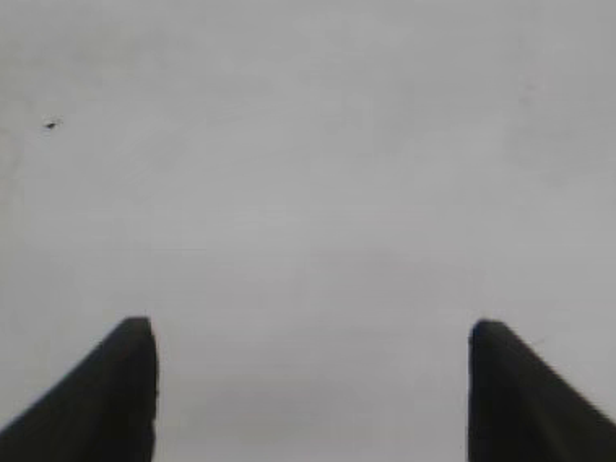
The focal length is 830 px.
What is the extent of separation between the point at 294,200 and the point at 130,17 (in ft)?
0.52

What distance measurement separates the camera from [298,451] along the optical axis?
32.6cm

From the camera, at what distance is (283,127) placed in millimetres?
415

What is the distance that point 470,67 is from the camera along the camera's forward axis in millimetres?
430

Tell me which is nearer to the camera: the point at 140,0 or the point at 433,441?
the point at 433,441

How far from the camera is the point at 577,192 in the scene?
385mm

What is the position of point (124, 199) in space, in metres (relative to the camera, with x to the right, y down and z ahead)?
(-0.087, -0.015, 0.397)

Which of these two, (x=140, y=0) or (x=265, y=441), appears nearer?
(x=265, y=441)

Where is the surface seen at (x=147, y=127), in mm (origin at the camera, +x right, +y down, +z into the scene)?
(-81, -52, 419)

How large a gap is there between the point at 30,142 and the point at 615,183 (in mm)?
285

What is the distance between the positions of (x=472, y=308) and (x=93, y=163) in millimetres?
195

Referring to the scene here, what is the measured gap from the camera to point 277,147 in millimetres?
409

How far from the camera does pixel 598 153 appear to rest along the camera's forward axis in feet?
1.30

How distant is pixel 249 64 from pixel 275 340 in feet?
0.53

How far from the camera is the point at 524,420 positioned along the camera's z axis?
0.10m

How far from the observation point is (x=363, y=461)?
32.2cm

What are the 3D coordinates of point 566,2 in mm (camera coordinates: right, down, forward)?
(142, -125, 449)

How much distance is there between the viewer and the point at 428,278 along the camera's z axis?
0.36 m

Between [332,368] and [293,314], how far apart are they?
0.03 metres

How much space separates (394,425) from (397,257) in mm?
75
